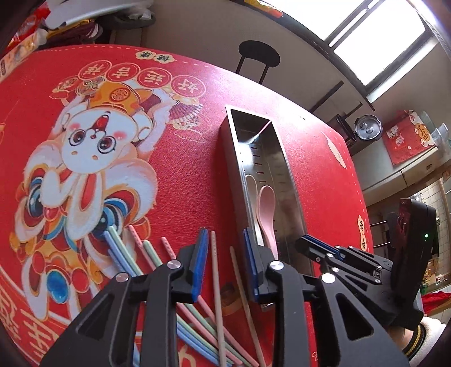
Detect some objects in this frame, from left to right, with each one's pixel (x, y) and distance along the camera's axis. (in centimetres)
- green chopstick: [111, 229], 15.1 cm
- blue chopstick: [118, 255], 14.5 cm
- pink chopstick: [208, 336], 14.3 cm
- beige chopstick: [220, 329], 14.8 cm
- beige spoon: [251, 184], 24.1 cm
- metal cutlery tray: [253, 146], 29.8 cm
- black stool: [261, 52], 66.4 cm
- pink spoon: [265, 205], 23.3 cm

